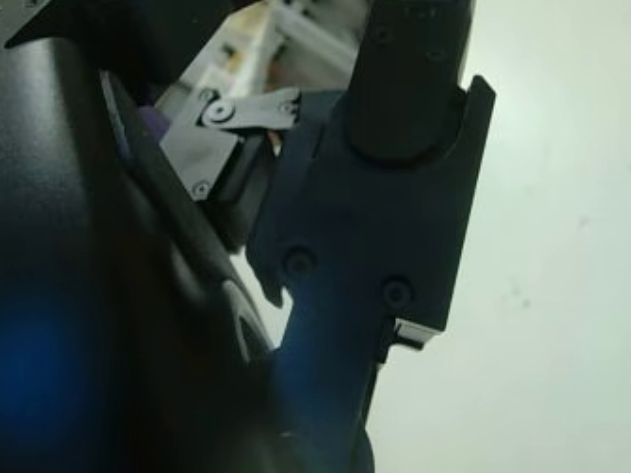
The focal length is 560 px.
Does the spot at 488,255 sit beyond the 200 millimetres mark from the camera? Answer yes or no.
yes

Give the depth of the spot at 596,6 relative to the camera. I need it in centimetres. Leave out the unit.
31.7

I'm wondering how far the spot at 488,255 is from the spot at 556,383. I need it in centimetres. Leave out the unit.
8.2

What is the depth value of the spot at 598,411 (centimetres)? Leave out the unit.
22.6

